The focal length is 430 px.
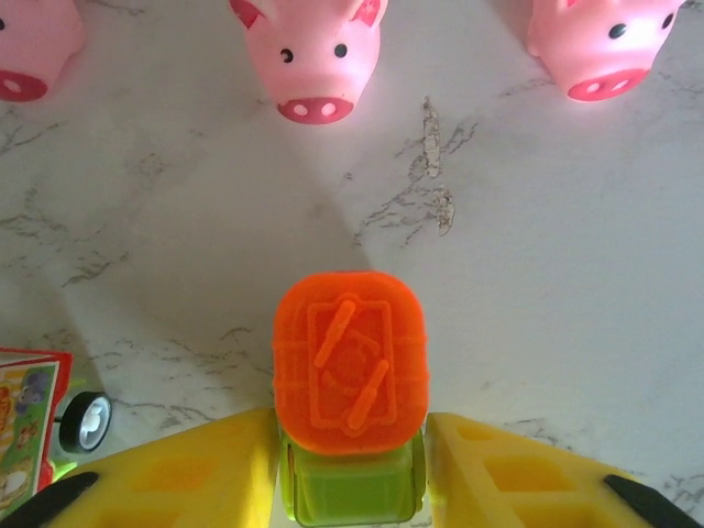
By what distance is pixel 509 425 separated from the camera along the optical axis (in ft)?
0.326

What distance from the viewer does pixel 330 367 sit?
7.3 centimetres

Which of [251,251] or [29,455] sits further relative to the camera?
[251,251]

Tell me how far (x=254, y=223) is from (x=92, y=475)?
2.43 inches

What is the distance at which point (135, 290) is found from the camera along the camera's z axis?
0.104m

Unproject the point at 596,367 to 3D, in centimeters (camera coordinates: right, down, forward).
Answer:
(5.8, 2.4, 10.1)

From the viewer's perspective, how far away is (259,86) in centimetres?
11.2

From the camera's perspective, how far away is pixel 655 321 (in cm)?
10.3

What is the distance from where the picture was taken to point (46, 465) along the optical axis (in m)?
0.083

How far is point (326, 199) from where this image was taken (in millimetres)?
107

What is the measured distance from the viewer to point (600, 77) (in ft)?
0.323

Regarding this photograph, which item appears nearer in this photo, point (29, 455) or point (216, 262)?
point (29, 455)

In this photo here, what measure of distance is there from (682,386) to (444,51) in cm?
10.1

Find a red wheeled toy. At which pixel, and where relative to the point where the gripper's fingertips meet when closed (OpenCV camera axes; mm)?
(39,413), offset (-59, -9, -14)

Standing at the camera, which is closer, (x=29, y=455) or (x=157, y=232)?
(x=29, y=455)

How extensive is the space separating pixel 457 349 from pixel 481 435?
1.03 inches

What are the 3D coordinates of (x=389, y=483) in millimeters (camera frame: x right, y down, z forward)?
(7, 40, 80)

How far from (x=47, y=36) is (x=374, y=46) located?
76mm
